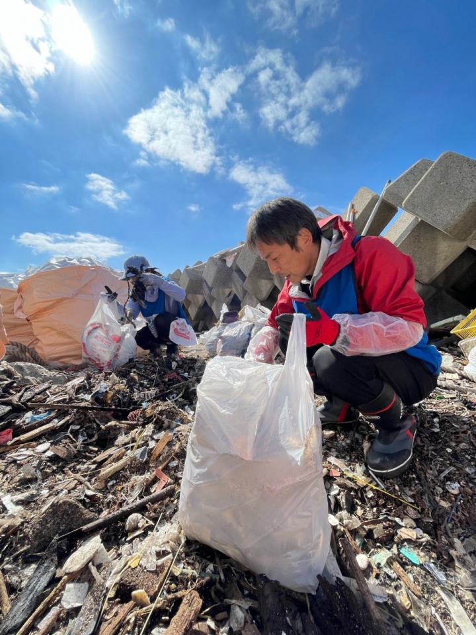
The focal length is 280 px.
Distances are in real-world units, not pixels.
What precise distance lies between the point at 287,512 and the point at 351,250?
1.26 m

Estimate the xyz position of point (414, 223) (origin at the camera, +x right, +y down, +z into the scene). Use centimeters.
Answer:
(189, -101, 297)

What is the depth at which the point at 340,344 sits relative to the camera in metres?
1.44

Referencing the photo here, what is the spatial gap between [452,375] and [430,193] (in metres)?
1.69

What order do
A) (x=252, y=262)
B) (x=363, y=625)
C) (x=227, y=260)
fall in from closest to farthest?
(x=363, y=625)
(x=252, y=262)
(x=227, y=260)

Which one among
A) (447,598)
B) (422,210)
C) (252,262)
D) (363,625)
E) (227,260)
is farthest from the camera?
(227,260)

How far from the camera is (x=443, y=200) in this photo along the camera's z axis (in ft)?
8.24

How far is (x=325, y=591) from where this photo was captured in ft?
3.16

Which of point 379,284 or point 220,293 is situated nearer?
point 379,284

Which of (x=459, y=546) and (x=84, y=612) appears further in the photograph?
(x=459, y=546)

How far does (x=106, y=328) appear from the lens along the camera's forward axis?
3.96 meters

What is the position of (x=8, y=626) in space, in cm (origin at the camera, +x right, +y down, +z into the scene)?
(-81, 109, 98)

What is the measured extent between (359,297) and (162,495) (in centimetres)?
151

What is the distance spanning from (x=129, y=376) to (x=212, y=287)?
3.54 metres

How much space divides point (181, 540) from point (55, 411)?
1.98 meters

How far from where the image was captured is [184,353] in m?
4.88

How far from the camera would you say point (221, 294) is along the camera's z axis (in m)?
6.56

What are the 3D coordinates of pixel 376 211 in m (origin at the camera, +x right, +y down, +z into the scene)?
(1.80, -1.38, 3.59)

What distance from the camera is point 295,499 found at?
0.95 m

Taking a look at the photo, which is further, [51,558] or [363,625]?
[51,558]

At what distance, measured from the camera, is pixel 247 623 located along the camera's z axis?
2.99 feet

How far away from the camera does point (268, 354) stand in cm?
191

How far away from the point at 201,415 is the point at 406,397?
4.18 ft
